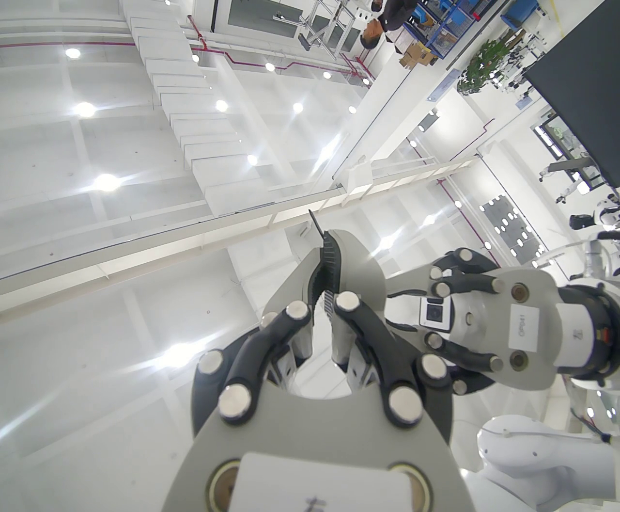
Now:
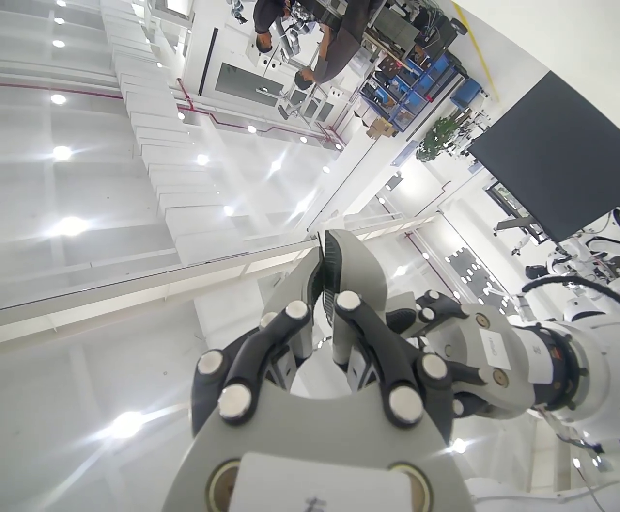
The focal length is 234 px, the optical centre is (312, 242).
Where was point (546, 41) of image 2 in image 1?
out of view
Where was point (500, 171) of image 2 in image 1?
[560, 104]
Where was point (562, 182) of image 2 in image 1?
out of view
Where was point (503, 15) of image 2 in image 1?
out of view
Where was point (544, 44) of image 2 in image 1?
out of view
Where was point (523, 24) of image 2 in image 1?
out of view
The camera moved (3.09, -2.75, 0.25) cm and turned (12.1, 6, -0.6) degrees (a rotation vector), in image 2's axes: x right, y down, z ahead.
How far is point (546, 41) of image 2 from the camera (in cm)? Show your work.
In image 1: out of view, so can't triangulate
Depth ≈ 32.1 cm
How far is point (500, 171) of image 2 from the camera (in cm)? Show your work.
In image 1: (560, 104)
Lens distortion: too large to triangulate
Depth ≈ 128.1 cm
